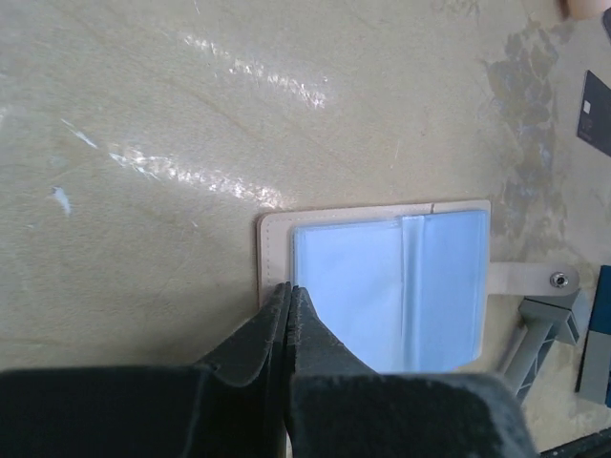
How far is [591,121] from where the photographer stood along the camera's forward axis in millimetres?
308

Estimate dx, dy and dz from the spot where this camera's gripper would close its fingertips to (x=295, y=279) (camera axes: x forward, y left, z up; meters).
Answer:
(0.008, -0.001, 0.005)

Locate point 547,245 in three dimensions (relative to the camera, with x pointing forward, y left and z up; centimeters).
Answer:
(28.8, -18.4, -1.1)

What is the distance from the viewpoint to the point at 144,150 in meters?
0.12

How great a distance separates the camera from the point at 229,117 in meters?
0.14

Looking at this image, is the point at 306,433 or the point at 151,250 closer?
the point at 306,433

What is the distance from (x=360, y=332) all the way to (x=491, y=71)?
0.574 feet

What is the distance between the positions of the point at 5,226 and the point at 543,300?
29.9cm

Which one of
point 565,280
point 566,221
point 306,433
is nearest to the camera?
point 306,433

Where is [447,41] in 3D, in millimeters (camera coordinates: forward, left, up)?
(198, -73, 103)

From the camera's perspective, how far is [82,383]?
0.103 feet

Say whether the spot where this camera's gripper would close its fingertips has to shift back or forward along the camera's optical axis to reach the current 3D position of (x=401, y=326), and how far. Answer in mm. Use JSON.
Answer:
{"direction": "forward", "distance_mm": 46}

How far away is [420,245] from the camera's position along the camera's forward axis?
0.647ft

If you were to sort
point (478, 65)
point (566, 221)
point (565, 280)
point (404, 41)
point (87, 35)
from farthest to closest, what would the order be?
point (566, 221) > point (565, 280) > point (478, 65) > point (404, 41) > point (87, 35)

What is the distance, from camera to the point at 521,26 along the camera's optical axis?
0.24 m

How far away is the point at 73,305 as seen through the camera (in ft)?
0.38

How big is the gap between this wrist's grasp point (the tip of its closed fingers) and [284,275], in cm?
0.9

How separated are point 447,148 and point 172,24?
0.15 metres

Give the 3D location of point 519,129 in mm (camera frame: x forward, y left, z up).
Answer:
(248, -140, 69)

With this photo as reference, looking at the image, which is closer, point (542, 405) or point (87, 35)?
point (87, 35)

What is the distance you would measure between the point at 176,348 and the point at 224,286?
28mm

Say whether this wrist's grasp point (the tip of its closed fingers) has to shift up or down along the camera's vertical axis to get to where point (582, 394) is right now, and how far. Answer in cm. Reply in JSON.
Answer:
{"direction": "down", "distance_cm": 12.9}

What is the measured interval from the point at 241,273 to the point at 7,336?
73 millimetres

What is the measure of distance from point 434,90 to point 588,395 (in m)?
0.33

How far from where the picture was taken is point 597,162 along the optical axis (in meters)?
0.32

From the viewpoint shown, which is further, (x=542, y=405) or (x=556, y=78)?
(x=542, y=405)

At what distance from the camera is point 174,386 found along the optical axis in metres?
0.03
